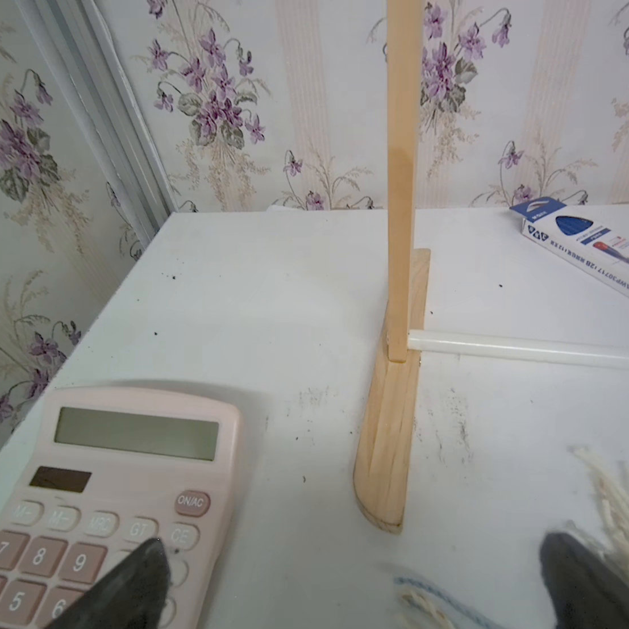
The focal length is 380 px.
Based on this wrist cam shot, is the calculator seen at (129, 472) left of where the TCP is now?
Yes
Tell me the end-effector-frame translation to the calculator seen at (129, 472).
Left 121 mm, down 62 mm and forward 87 mm
